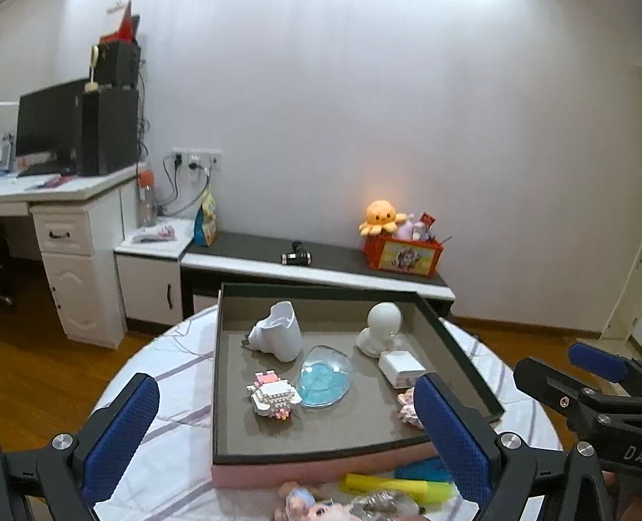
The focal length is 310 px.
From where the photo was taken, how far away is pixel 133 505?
0.478 ft

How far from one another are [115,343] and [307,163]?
1177 millimetres

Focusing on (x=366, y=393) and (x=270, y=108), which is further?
(x=270, y=108)

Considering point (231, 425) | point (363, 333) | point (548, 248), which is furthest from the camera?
point (548, 248)

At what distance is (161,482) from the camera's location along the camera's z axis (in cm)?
17.4

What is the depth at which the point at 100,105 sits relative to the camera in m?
0.836

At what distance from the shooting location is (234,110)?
1217 mm

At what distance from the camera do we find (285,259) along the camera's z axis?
1.222 m

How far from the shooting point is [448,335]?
0.355 m

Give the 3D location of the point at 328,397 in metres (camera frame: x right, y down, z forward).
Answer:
(0.010, 0.141, 0.299)

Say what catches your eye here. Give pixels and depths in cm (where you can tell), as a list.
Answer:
- blue-and-clear dish (324,378)
- monitor (50,127): 95.3 cm
- orange toy box (407,255): 133.5 cm
- dark-rimmed tray (218,358)
- pink-white brick toy (274,394): 25.7 cm

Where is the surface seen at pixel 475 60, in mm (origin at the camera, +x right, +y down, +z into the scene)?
(798, -1002, 1160)

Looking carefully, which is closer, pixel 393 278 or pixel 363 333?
pixel 363 333

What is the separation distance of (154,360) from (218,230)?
1.221 metres

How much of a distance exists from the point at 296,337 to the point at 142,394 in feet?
0.841

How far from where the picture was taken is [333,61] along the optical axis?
1.157 meters

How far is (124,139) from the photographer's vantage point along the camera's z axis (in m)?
1.044
